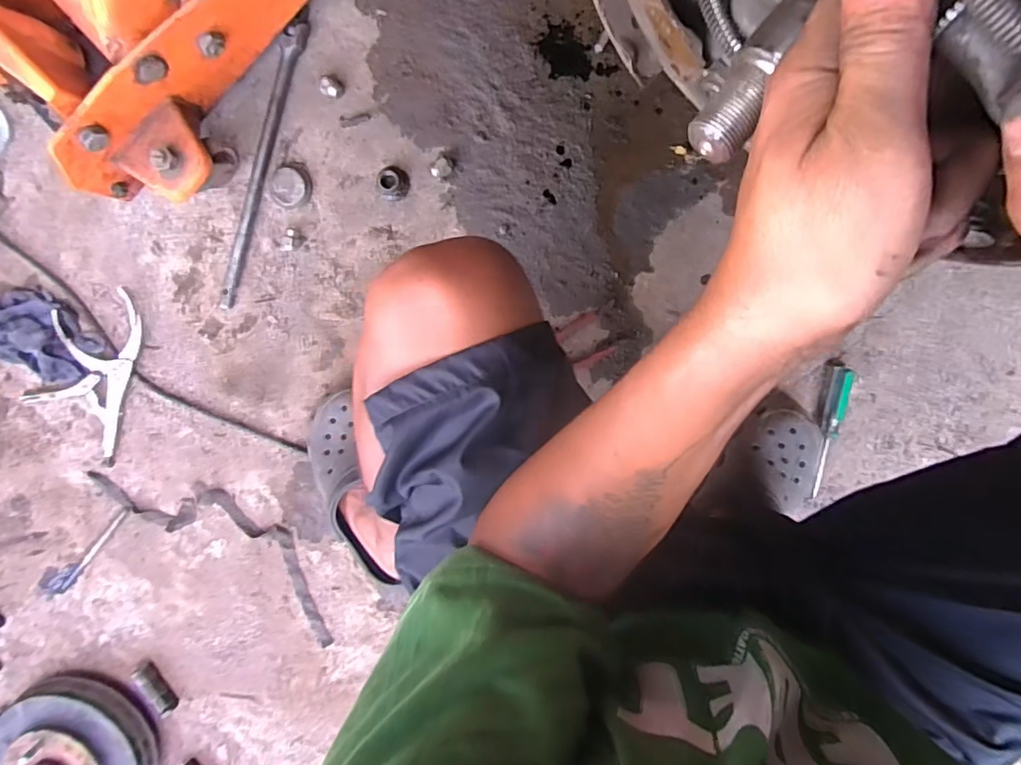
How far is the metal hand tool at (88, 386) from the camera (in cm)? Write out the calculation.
Edge pixels: (139, 314), (103, 461)
True size across the line of sight ≈ 20.3 cm
Apparent size = sqrt((139 - 103)^2 + (461 - 314)^2) = 151 px
Focal length ≈ 550 px
Distance = focal length * true size / apparent size = 550 * 20.3 / 151 = 73.9 cm
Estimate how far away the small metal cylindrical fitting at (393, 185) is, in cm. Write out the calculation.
Edge pixels: (393, 165), (393, 200)
True size across the line of sight ≈ 4.3 cm
Apparent size = 200 - 165 = 35 px
Distance = focal length * true size / apparent size = 550 * 4.3 / 35 = 67.6 cm
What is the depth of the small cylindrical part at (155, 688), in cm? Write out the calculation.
Edge pixels: (137, 666), (170, 712)
True size across the line of sight ≈ 8.2 cm
Apparent size = sqrt((170 - 137)^2 + (712 - 666)^2) = 57 px
Distance = focal length * true size / apparent size = 550 * 8.2 / 57 = 79.1 cm
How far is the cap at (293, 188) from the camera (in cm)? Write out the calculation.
Edge pixels: (289, 162), (289, 209)
True size across the line of sight ≈ 5.8 cm
Apparent size = 209 - 162 = 47 px
Distance = focal length * true size / apparent size = 550 * 5.8 / 47 = 67.9 cm
